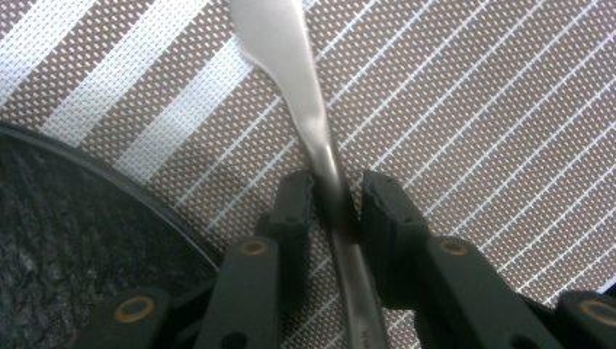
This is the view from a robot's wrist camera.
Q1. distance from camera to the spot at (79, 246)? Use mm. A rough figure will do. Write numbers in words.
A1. One hundred one millimetres

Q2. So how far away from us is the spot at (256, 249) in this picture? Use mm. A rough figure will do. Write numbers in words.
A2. Sixty-six millimetres

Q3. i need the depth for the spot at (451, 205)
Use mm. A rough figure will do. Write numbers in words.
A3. One hundred thirteen millimetres

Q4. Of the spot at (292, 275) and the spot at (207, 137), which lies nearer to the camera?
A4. The spot at (292, 275)

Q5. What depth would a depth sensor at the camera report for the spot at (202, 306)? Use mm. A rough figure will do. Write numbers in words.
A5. Sixty-three millimetres

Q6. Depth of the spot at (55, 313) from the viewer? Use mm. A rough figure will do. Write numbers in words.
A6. One hundred five millimetres

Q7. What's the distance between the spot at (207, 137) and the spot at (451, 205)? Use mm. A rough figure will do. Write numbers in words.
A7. Eighty-eight millimetres

